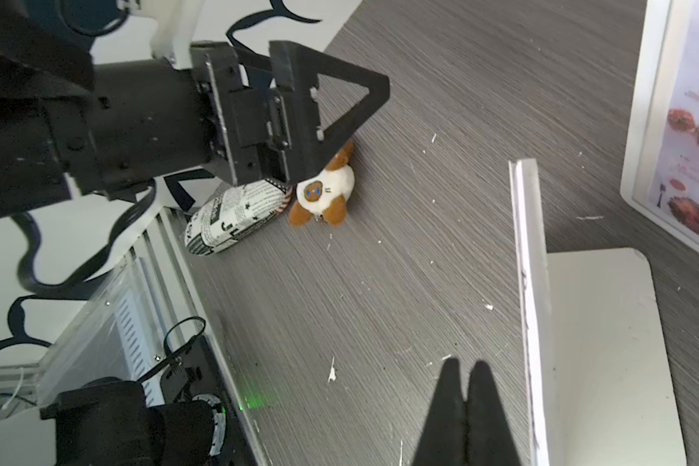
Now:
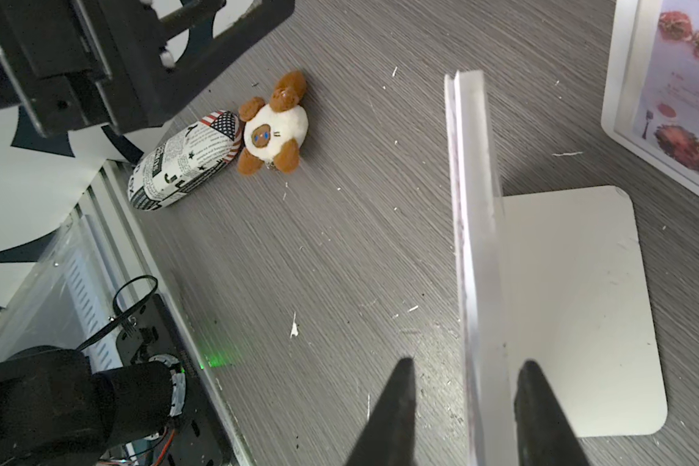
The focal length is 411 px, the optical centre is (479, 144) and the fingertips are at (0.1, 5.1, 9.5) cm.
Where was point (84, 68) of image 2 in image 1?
[265, 140]
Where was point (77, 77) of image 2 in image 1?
[261, 146]
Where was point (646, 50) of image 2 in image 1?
[658, 137]
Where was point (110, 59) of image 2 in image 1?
[292, 135]
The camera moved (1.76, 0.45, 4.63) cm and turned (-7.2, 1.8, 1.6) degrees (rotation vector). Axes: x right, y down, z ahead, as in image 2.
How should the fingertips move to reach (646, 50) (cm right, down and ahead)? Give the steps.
In image 1: (658, 137)
Lens distortion: small, but non-square pixels can throw off triangulation
Depth ~ 20.6 cm
Right of the camera ~ 8.4 cm
Down from the camera ~ -4.4 cm
Offset = (right, down, depth) - fingertips = (8.4, -4.4, 20.6) - (0.1, 5.1, 9.5) = (8.3, -9.5, 11.1) cm
Is that point where the fingertips would close? no
